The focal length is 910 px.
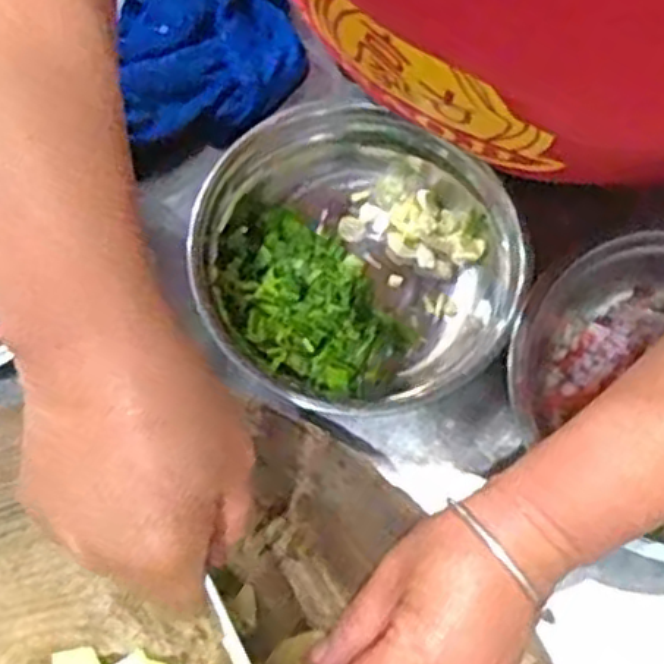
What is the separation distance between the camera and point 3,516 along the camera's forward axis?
445 mm

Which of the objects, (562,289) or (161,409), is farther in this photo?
(562,289)

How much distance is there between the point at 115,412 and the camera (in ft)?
1.07

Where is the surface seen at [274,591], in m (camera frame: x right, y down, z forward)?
(-0.027, 0.125, 0.441)

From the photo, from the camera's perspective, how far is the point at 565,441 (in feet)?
1.30

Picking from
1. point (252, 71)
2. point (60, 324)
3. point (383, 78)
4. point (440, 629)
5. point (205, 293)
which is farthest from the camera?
point (252, 71)

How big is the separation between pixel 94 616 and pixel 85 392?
0.16 metres

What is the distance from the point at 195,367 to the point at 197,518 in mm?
55

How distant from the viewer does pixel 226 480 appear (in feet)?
1.12

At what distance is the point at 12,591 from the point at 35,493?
12.8 cm

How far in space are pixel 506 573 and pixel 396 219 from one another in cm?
23.6

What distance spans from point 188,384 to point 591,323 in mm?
280

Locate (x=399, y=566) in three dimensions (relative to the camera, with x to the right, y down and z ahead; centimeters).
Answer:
(3.0, 10.3, 39.9)

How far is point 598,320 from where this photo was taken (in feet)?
1.73

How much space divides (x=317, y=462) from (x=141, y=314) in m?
0.16

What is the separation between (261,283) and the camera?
20.08 inches

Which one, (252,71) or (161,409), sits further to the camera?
(252,71)

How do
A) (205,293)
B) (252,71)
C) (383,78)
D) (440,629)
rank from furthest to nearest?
1. (252,71)
2. (205,293)
3. (383,78)
4. (440,629)

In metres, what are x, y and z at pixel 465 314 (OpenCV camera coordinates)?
(0.077, -0.010, 0.520)

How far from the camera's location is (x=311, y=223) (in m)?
0.54

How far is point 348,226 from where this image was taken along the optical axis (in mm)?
546

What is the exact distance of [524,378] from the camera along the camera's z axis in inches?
18.94

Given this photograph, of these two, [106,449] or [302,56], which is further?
[302,56]
